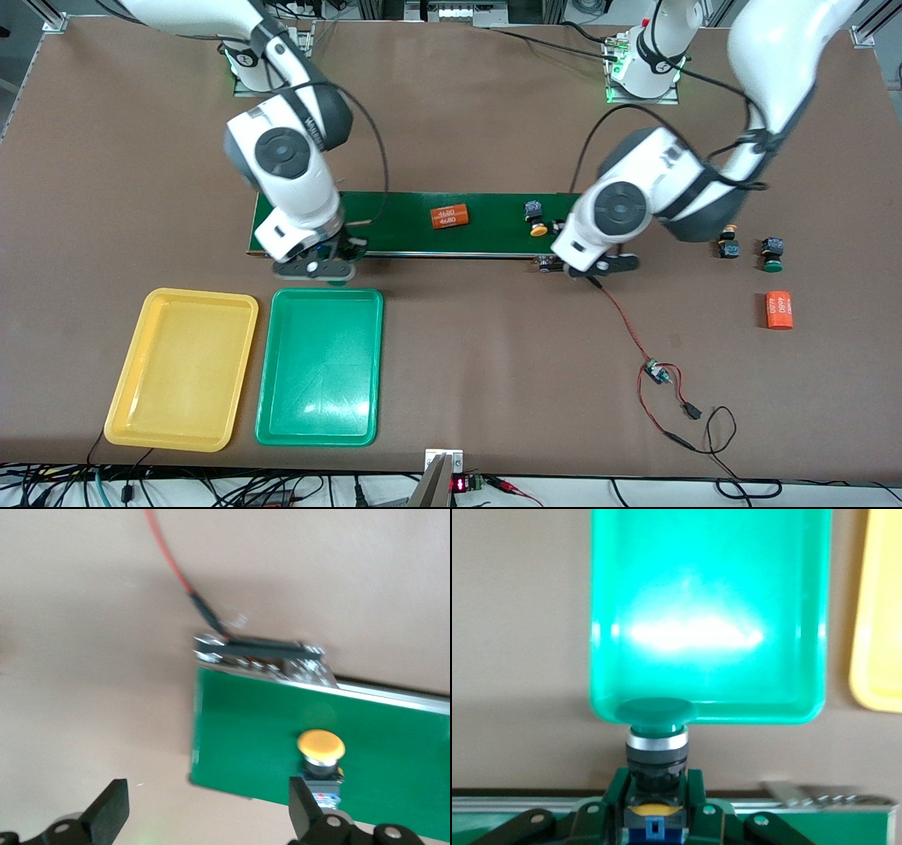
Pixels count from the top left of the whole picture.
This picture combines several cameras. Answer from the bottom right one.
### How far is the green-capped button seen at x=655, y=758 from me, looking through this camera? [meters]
0.13 meters

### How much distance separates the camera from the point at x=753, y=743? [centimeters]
35 centimeters

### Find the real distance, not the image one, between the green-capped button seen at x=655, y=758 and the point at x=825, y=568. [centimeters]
30 centimeters

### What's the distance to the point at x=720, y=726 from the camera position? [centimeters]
35 centimeters

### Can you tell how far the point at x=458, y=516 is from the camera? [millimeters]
328 millimeters

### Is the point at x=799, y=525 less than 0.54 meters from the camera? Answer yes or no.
yes

